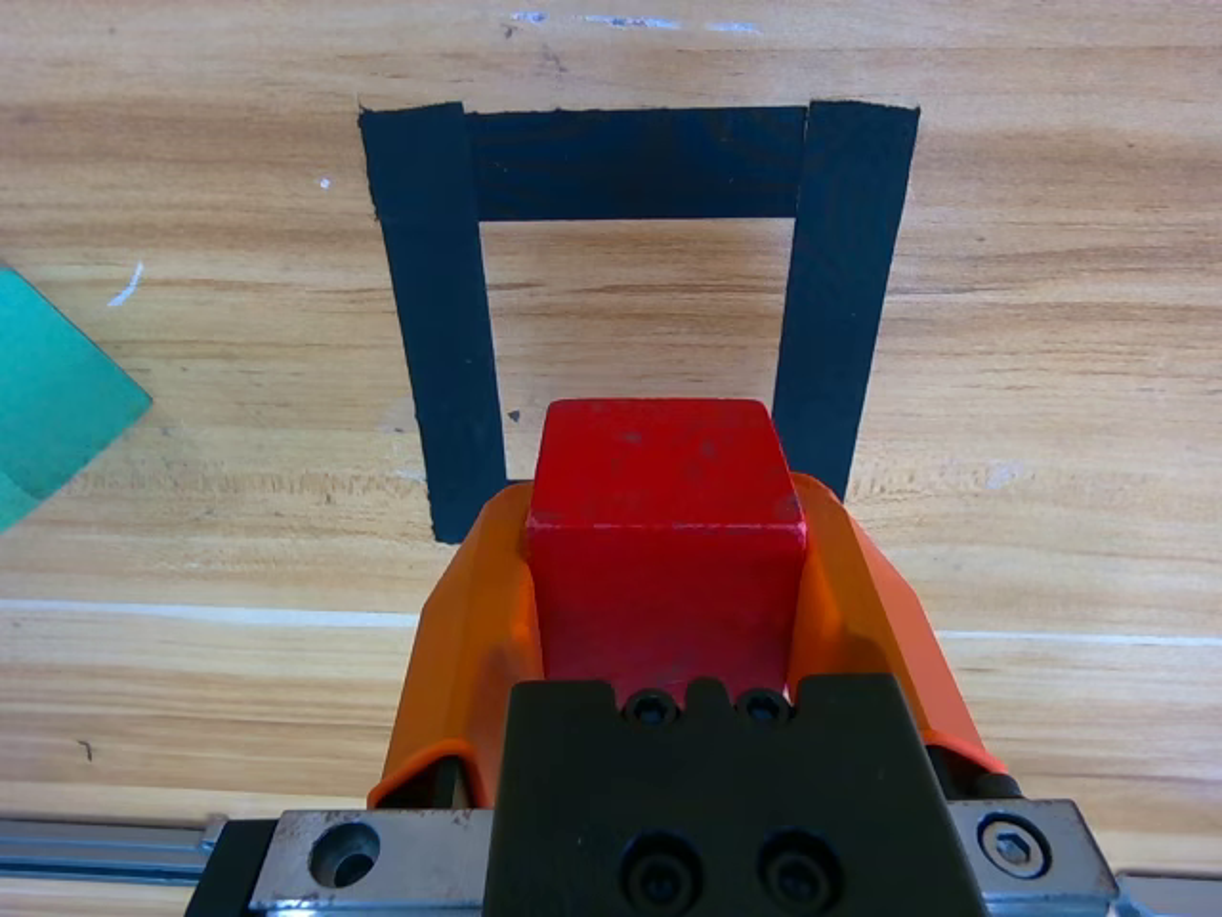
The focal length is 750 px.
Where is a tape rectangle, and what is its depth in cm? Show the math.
Position in the image: (442, 325)
Edges: (401, 330), (490, 316)
Apparent size = sqrt((490 - 401)**2 + (330 - 316)**2) = 90 px
Real size ~ 2.0 cm
Depth = focal length * real size / apparent size = 750 * 2.0 / 90 = 16.7 cm
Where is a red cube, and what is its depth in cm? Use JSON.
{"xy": [663, 518], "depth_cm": 10.8}
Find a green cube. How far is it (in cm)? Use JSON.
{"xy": [48, 402], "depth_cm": 15.3}
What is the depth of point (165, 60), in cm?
13.6
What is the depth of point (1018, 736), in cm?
22.5
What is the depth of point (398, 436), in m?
0.178
